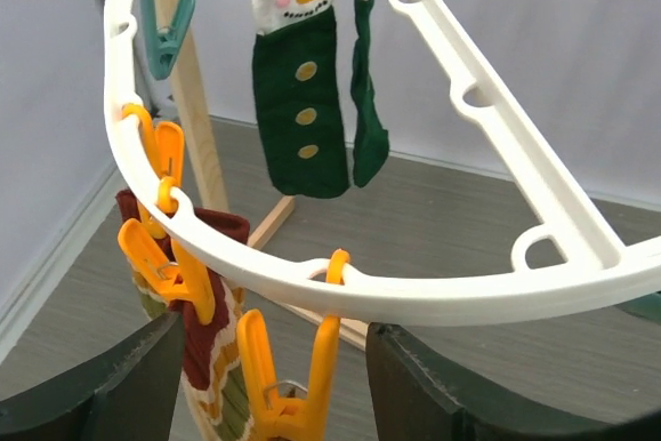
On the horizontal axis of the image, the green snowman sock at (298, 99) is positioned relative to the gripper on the right.
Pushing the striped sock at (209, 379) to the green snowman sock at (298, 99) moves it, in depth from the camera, farther
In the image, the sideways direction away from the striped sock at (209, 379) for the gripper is right.
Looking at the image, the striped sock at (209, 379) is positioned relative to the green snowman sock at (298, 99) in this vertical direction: down.
